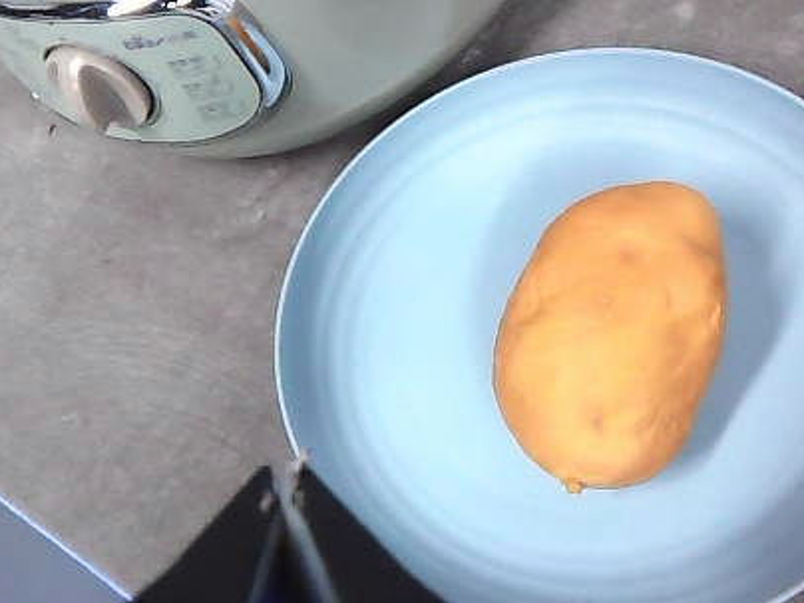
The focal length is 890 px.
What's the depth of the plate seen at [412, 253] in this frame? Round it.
34 cm
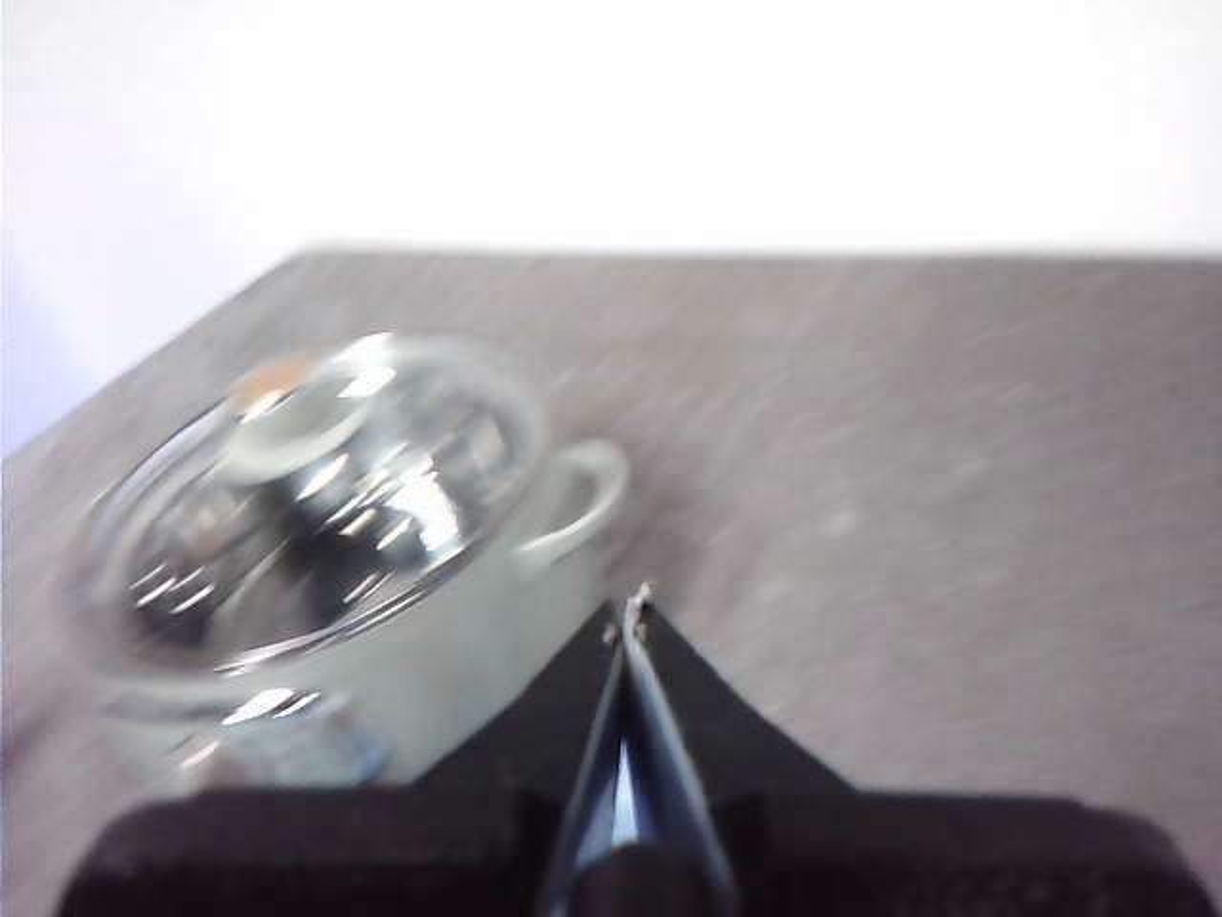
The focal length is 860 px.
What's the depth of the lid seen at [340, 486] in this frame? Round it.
52 cm
